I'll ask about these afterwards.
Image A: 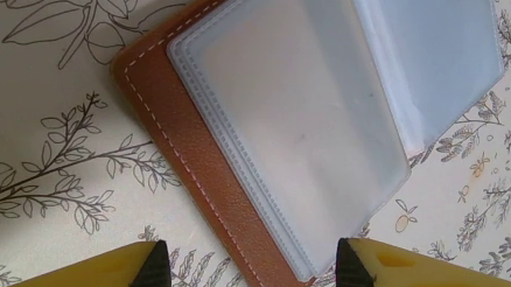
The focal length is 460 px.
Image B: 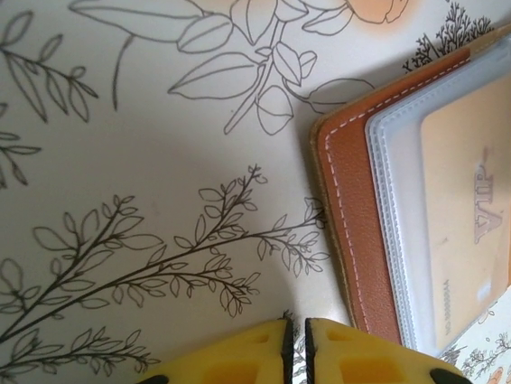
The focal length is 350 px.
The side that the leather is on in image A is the left.
